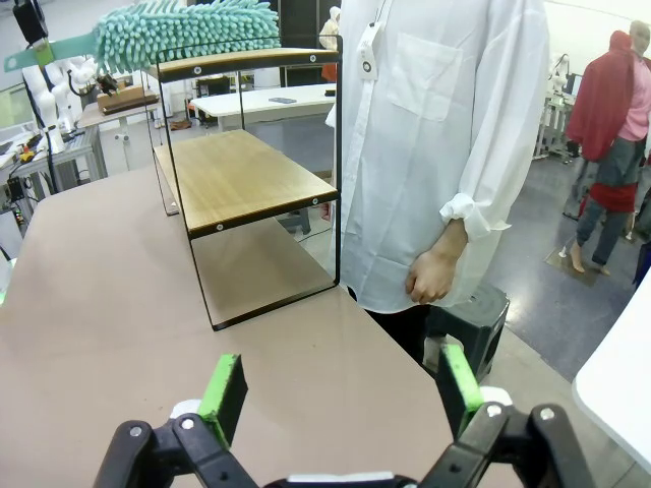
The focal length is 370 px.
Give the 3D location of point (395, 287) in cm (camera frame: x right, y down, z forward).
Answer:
(13.6, 6.6, 71.8)

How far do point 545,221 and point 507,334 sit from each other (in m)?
1.409

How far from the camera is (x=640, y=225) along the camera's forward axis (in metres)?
2.429

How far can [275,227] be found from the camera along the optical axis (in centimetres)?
73.0

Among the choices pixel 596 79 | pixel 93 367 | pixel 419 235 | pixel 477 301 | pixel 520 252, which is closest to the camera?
pixel 93 367

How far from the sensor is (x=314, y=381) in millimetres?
423

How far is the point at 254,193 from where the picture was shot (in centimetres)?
47.9

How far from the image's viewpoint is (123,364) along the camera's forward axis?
0.429m

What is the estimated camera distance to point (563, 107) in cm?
333.0

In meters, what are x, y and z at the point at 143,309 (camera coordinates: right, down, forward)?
(-0.286, 0.087, 0.521)

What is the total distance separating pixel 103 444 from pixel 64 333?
22.8 cm

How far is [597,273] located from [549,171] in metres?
1.970

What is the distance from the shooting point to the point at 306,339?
482 millimetres

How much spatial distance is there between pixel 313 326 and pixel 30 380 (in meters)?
0.436

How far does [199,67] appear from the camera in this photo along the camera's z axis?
1.027ft

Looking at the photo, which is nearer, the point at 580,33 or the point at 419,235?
the point at 419,235

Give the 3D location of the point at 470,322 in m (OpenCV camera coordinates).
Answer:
(0.465, 0.222, 1.111)

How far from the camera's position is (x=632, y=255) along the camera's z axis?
2082mm

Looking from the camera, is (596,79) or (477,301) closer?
(477,301)

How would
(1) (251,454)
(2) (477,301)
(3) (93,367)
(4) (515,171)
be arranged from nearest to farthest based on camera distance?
1. (1) (251,454)
2. (3) (93,367)
3. (4) (515,171)
4. (2) (477,301)

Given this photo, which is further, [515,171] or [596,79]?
[596,79]

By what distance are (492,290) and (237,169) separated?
1042 millimetres

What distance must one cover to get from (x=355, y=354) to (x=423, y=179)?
0.998 ft
